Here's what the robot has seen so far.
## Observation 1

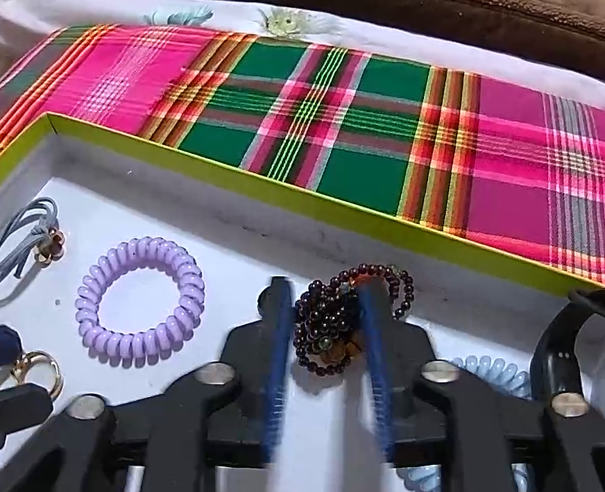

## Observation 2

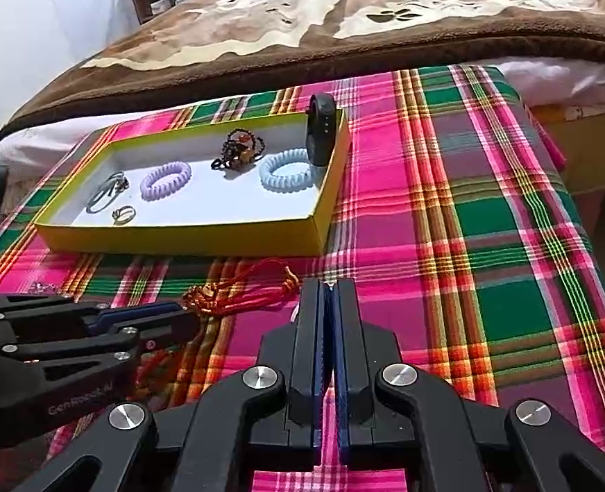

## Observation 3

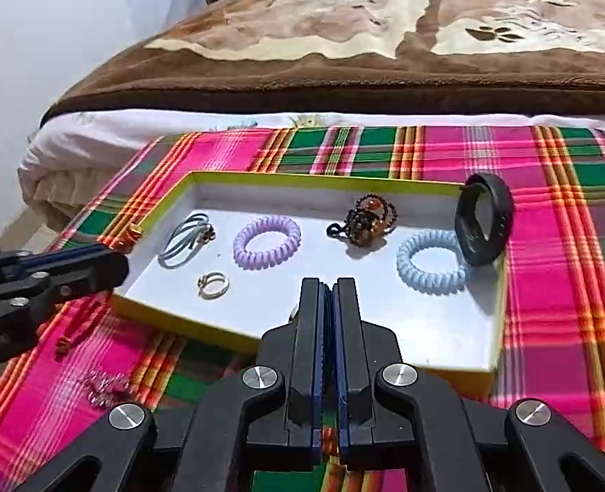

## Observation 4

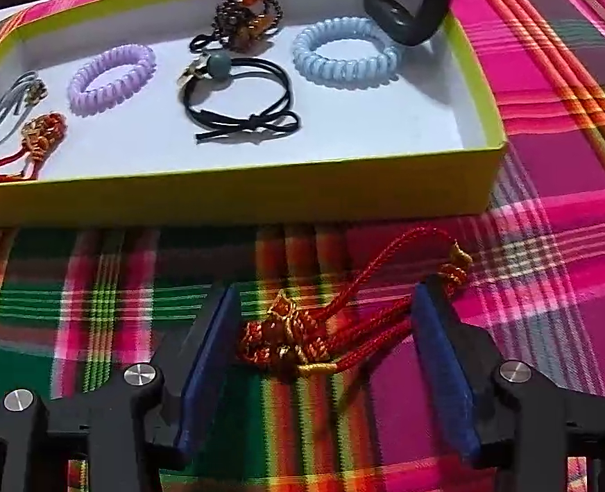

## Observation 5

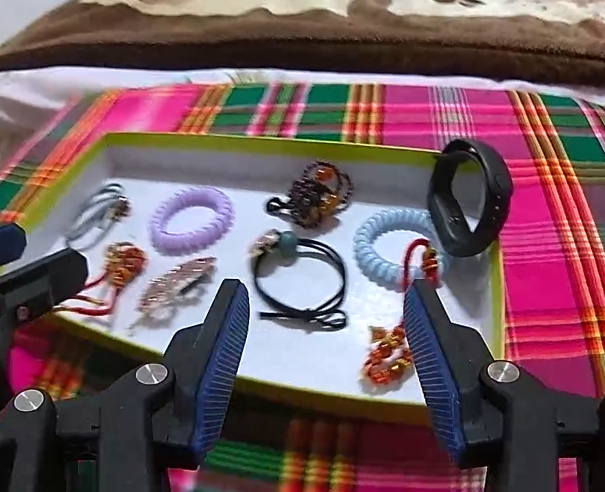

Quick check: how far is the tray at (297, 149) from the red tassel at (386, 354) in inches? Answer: 5.5 in
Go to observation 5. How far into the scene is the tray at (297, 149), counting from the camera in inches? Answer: 10.3 in
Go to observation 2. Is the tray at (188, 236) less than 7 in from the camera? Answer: No
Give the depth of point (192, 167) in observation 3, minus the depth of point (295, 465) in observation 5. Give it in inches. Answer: 11.5 in
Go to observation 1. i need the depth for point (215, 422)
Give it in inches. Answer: 2.9 in
